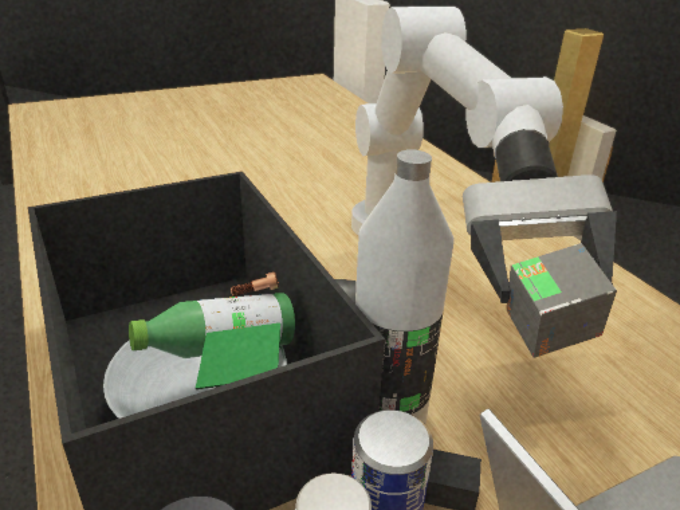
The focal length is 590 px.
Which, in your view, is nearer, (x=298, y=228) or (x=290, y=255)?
(x=290, y=255)

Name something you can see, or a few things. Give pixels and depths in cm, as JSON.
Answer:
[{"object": "bottle", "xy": [405, 282], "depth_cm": 52.3}, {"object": "box", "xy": [559, 299], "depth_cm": 49.0}, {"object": "tile", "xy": [238, 354], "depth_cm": 57.4}]

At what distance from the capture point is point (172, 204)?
0.775 m

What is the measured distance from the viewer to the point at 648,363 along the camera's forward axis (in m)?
0.752

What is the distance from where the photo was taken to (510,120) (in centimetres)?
66.1

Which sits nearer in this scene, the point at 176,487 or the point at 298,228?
the point at 176,487

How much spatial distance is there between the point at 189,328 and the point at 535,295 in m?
0.336

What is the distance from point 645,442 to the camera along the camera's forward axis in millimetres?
644

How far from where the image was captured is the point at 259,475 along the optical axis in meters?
0.534

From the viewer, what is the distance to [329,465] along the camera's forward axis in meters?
0.575

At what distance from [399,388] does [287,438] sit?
12.8 cm

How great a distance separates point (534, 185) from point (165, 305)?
0.510 meters

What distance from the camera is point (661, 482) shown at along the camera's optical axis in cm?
58.7

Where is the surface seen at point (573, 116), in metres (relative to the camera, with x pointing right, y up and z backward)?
(0.765, 0.456, -1.927)

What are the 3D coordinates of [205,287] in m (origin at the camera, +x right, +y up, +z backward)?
(-0.193, -0.047, -0.859)

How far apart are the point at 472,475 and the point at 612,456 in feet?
0.576

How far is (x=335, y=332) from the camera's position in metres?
0.605

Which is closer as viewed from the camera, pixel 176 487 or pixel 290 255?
pixel 176 487
